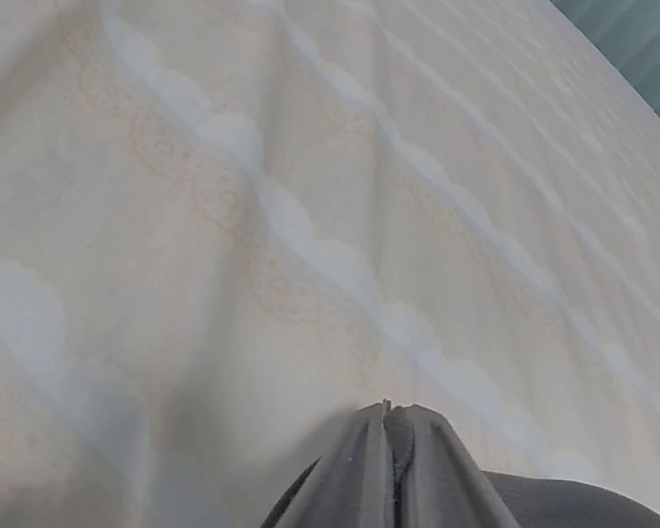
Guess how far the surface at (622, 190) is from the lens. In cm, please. 30.7
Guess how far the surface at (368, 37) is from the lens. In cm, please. 21.2
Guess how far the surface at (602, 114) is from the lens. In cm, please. 42.8
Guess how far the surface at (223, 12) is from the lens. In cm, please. 16.2
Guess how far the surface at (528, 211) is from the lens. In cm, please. 20.2
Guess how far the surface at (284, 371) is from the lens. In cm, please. 10.6
